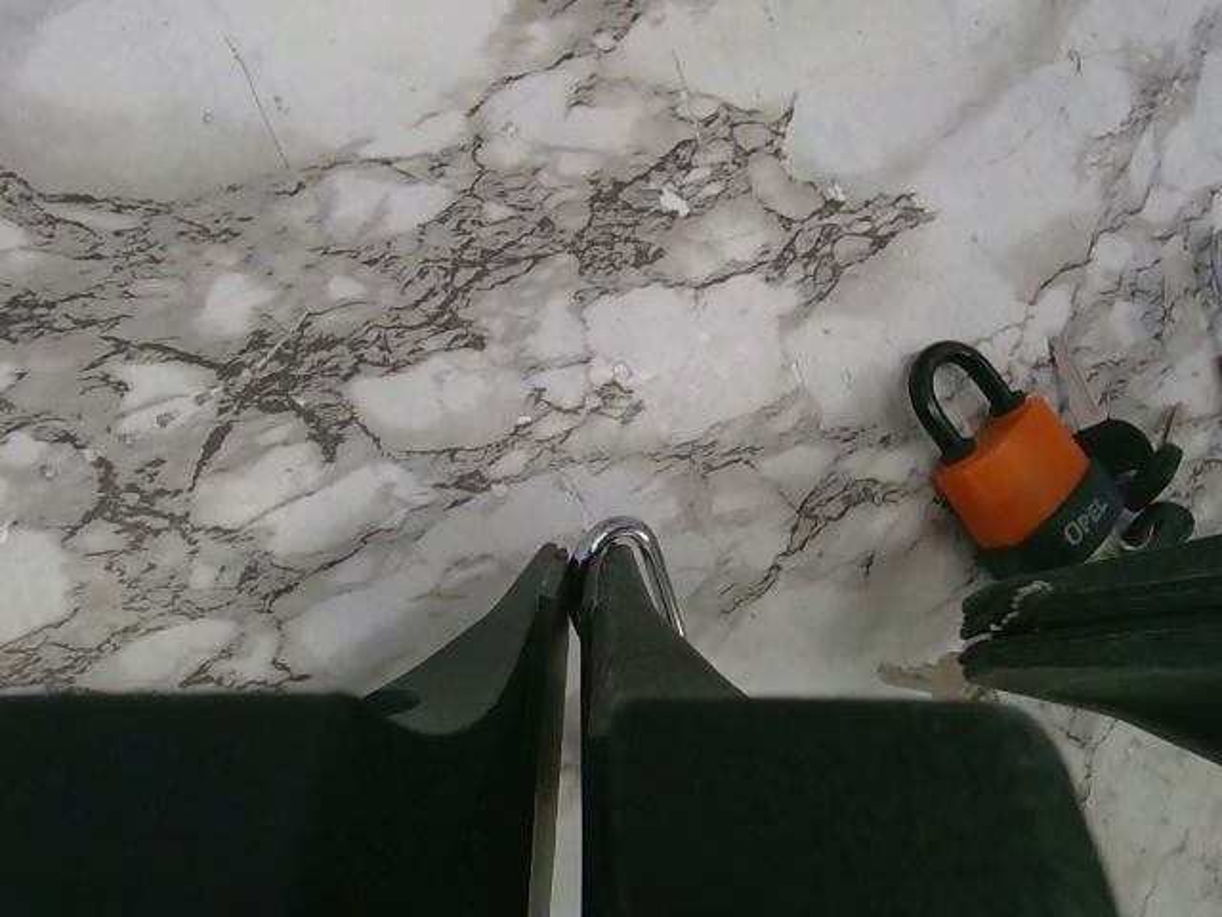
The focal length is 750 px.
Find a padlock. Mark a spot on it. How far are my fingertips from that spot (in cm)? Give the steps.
Where the fingertips would meet: pixel (581, 562), depth ≈ 14.9 cm
Padlock: pixel (1037, 505), depth ≈ 20.6 cm
Forward = object depth - fingertip depth = 20.6 - 14.9 = 5.7 cm
Right of the fingertips ≈ 12.3 cm
Down from the fingertips ≈ -0.8 cm
Straight-line distance = sqrt(forward^2 + right^2 + down^2) = sqrt(5.7^2 + 12.3^2 + (-0.8)^2) = 13.6 cm
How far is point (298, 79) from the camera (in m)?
0.169
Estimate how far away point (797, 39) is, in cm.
22.4
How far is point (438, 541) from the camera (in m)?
0.167
